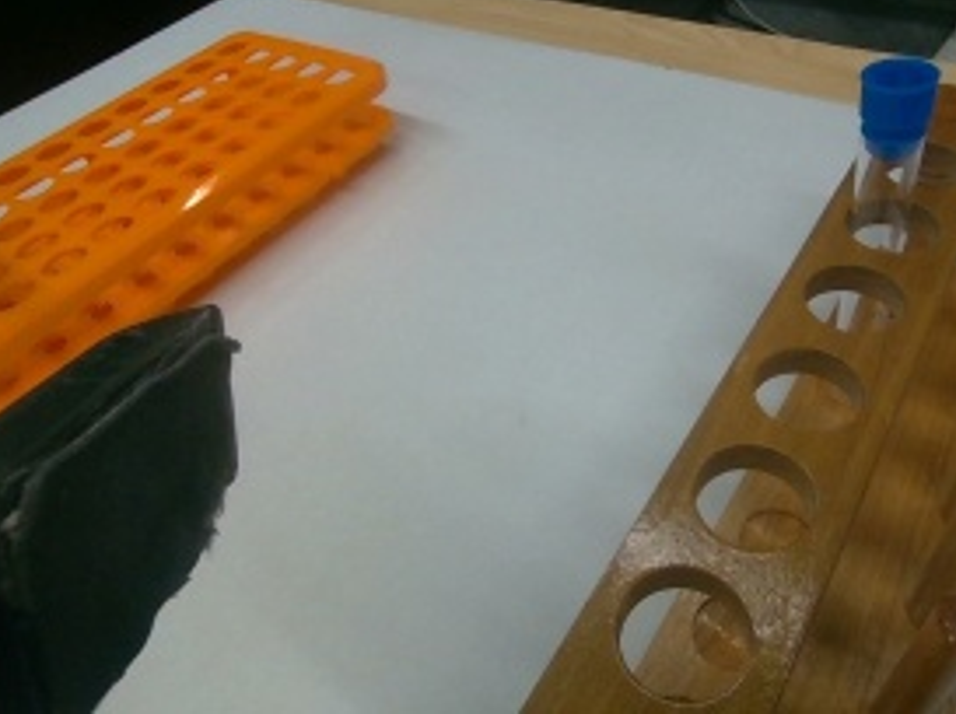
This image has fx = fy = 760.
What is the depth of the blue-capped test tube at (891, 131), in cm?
18.1
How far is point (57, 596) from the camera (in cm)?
5.7
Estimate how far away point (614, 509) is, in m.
0.241
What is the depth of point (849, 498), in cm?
14.2
